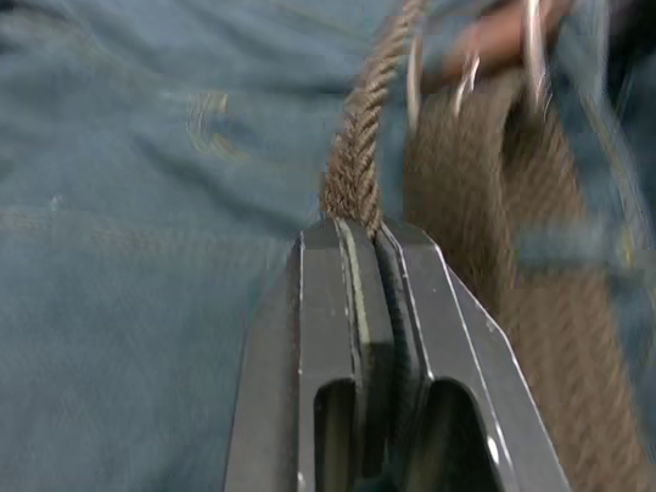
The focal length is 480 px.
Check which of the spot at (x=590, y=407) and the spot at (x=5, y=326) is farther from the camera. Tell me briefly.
The spot at (x=5, y=326) is farther.
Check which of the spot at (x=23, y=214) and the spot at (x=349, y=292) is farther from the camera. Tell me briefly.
The spot at (x=23, y=214) is farther.
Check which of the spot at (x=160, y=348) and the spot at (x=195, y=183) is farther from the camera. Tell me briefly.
The spot at (x=195, y=183) is farther.
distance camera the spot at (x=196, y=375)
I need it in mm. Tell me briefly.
It's about 162mm away.
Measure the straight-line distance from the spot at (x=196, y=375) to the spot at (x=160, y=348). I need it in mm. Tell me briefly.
Around 17mm.
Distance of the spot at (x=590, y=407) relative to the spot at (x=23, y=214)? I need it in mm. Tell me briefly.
Around 214mm, point to point.
